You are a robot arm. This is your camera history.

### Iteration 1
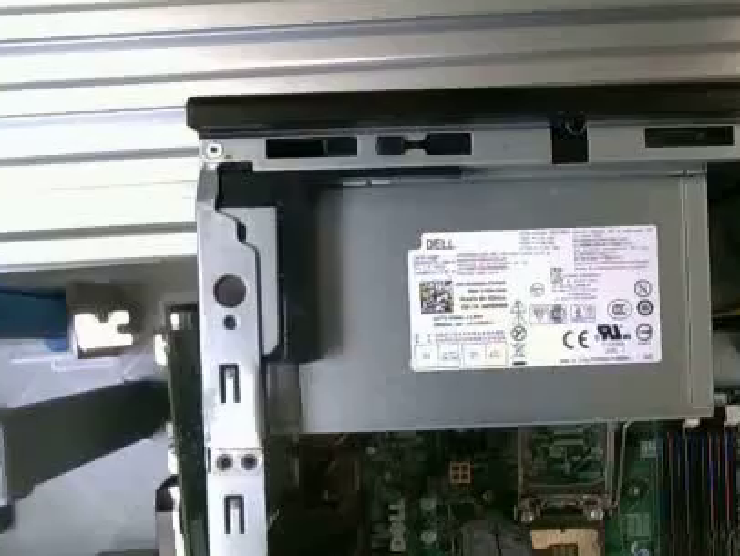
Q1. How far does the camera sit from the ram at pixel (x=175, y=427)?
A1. The camera is 303 millimetres from the ram at pixel (x=175, y=427).

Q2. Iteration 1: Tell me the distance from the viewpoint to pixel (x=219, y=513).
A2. Pixel (x=219, y=513) sits about 209 millimetres away.

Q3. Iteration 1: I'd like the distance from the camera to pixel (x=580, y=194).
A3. 220 millimetres from the camera.


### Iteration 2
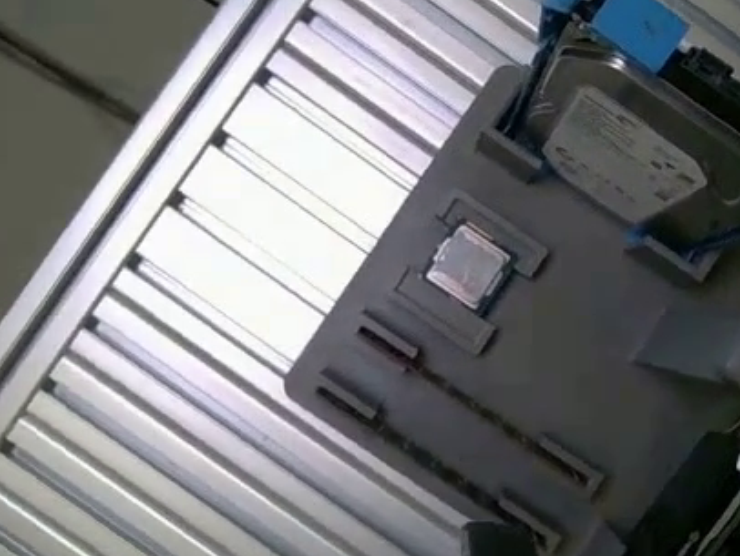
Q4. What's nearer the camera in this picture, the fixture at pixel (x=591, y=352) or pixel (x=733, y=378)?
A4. Looks like pixel (x=733, y=378).

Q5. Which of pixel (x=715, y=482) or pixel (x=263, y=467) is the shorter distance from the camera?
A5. Pixel (x=715, y=482), I think.


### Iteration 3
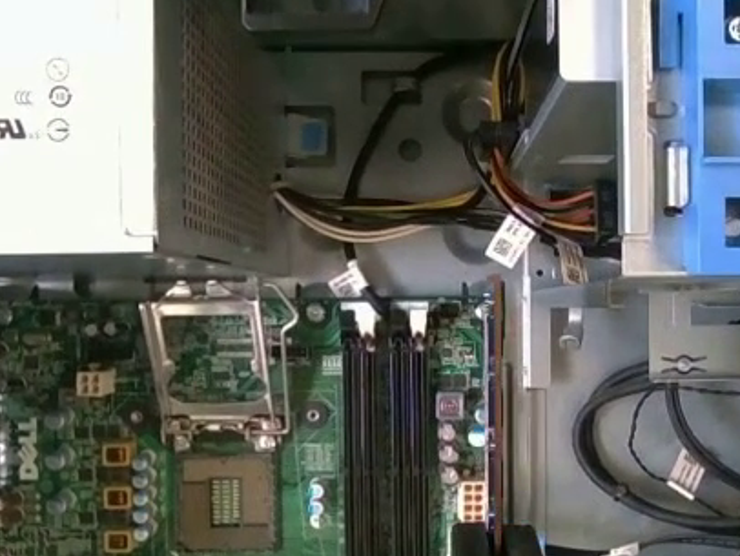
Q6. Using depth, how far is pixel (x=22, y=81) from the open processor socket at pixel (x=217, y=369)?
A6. Best guess: 161 millimetres.

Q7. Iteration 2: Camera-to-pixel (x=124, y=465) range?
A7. Around 386 millimetres.

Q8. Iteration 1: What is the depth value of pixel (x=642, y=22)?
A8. Somewhere near 371 millimetres.


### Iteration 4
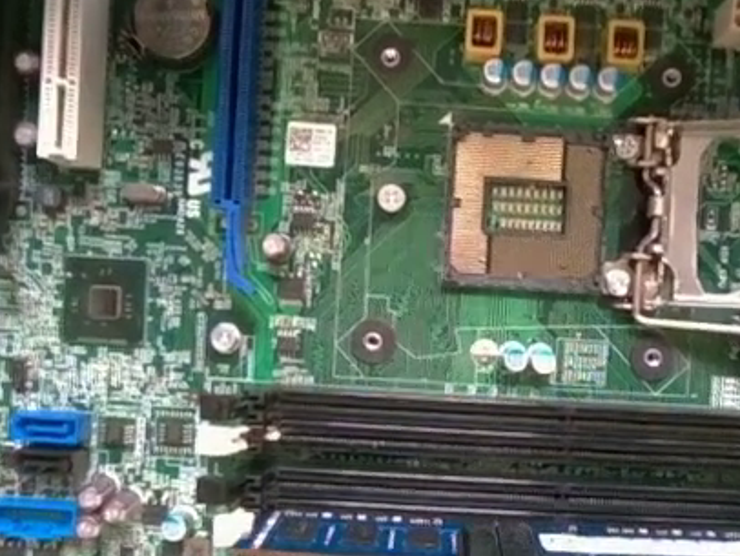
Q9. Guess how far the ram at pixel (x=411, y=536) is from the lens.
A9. Roughly 172 millimetres from the viewpoint.

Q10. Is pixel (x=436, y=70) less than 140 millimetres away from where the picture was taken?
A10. no

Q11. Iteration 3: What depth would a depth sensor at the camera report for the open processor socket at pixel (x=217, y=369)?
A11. Approximately 310 millimetres.

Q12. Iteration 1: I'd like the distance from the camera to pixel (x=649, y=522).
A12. Roughly 348 millimetres.

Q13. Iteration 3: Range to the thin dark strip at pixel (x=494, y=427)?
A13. Around 295 millimetres.

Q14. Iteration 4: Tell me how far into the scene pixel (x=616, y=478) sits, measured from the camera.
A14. Depth: 180 millimetres.

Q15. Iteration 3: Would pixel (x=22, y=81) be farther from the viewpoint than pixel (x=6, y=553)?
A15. no

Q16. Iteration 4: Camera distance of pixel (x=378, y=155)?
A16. It's roughly 193 millimetres from the lens.

